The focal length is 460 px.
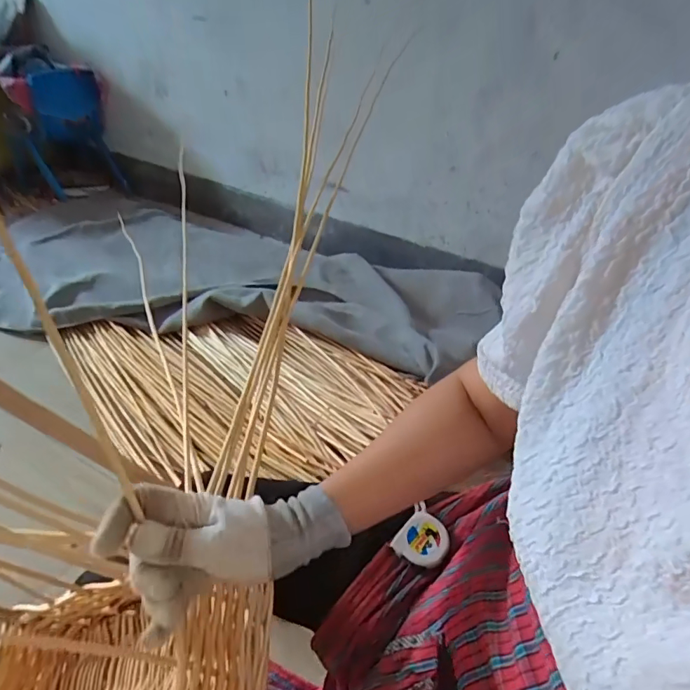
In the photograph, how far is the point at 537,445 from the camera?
285 millimetres

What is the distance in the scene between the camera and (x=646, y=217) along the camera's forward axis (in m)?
0.230

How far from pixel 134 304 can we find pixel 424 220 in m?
0.965

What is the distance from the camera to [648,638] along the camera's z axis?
0.665ft

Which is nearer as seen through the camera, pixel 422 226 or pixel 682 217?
pixel 682 217

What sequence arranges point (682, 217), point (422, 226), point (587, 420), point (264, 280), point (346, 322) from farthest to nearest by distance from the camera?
point (422, 226), point (264, 280), point (346, 322), point (587, 420), point (682, 217)

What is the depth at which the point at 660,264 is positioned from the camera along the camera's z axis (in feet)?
0.744

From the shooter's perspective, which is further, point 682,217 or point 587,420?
point 587,420

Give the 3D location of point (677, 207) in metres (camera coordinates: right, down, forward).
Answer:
(0.160, -0.066, 0.221)

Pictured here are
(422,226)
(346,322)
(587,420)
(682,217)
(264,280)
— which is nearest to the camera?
(682,217)

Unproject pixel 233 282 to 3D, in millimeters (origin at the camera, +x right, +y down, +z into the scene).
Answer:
(-331, -187, 1361)

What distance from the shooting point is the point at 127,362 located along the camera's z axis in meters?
1.178

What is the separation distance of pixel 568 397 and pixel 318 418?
0.810 meters

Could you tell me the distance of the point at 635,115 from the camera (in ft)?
0.791

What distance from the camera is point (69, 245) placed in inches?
61.22

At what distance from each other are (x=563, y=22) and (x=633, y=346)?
1282 millimetres

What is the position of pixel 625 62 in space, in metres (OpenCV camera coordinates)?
(0.728, -0.734, 1.187)

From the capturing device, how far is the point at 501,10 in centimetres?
112.6

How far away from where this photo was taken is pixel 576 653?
0.743 ft

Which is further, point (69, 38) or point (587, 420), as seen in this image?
point (69, 38)

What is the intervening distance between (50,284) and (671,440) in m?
1.586

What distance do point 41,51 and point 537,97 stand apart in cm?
163.2

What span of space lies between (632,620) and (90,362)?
1.275 metres
